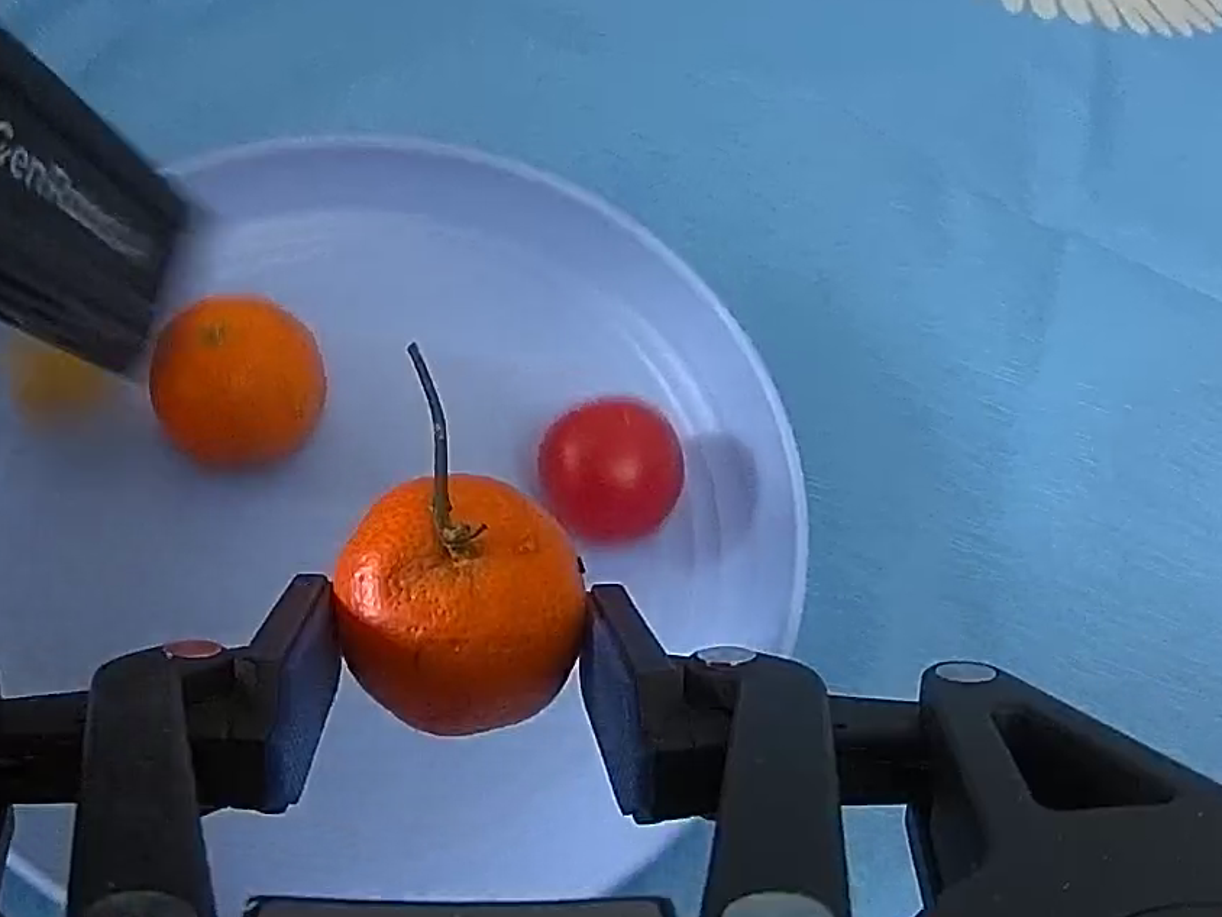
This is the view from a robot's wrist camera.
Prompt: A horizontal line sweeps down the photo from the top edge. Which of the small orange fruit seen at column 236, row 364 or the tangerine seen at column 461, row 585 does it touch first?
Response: the small orange fruit

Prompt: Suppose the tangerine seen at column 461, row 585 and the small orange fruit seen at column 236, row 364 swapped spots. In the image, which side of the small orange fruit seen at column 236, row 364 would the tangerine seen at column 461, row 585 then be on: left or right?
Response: left

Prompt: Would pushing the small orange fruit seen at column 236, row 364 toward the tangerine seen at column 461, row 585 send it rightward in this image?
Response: yes

